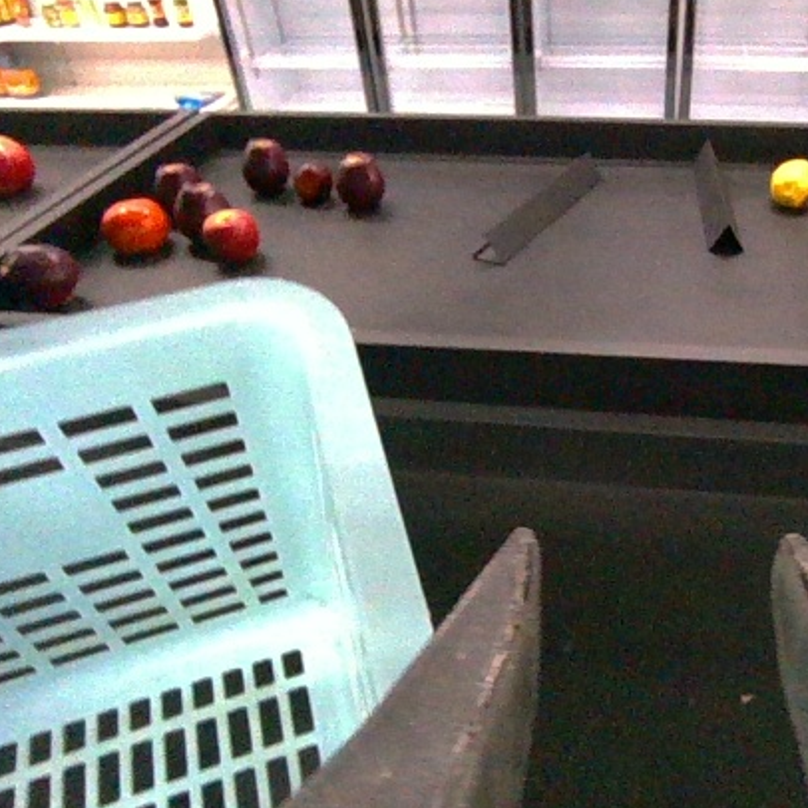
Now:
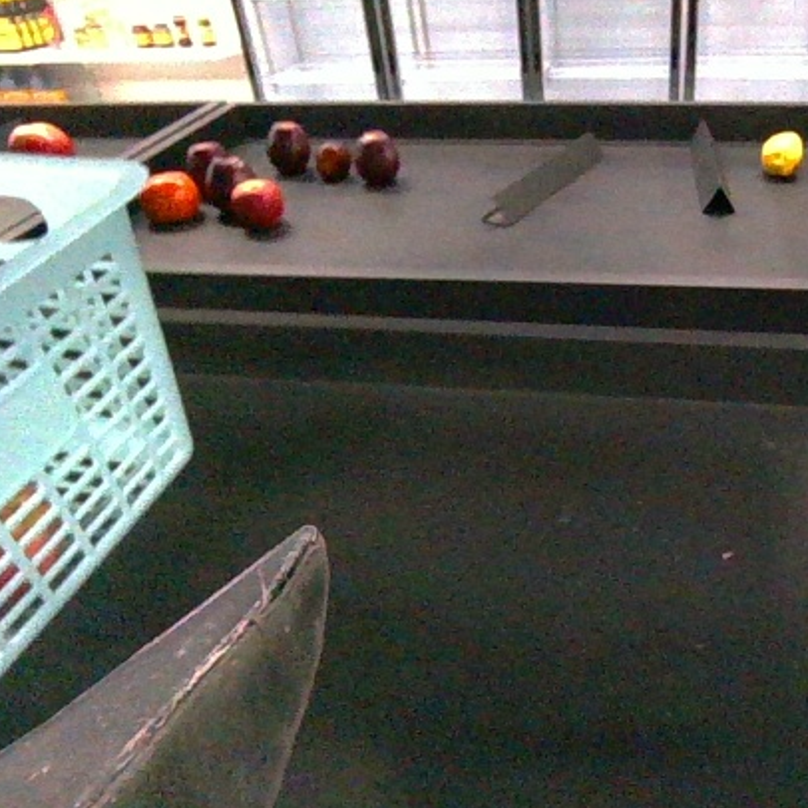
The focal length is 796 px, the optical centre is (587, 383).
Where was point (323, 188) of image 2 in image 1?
[302, 212]
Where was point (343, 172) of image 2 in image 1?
[323, 194]
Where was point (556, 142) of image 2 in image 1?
[549, 160]
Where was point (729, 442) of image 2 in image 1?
[745, 547]
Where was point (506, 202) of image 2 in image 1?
[498, 235]
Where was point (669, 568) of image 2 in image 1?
[684, 714]
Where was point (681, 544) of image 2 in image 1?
[697, 682]
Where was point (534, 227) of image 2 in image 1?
[529, 267]
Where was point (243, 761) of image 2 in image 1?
on the gripper
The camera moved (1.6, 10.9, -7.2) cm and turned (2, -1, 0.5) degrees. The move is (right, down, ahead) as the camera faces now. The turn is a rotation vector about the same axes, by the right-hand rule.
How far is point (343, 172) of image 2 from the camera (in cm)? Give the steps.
Match in image 1: (323, 194)
Lens distortion: small
Without the rotation = (323, 194) rotated by (-2, 1, -0.5) degrees = (339, 226)
Parallax in y = 226 - 172 = 54 px
Pixels from centre = 226 - 383 = -157 px
Depth = (focal length * move down - pixels from centre * move ahead) / parallax = (796 * 10.9 - (-157) * (-7.2)) / 54 = (8676.4 - 1130.4) / 54 = 7546 / 54 = 139.7 cm
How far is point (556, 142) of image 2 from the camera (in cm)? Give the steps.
Match in image 1: (549, 160)
Lens distortion: small
Without the rotation = (549, 160) rotated by (-2, 1, -0.5) degrees = (561, 190)
Parallax in y = 190 - 142 = 48 px
Pixels from centre = 190 - 383 = -193 px
Depth = (focal length * move down - pixels from centre * move ahead) / parallax = (796 * 10.9 - (-193) * (-7.2)) / 48 = (8676.4 - 1389.6) / 48 = 7286.8 / 48 = 151.8 cm
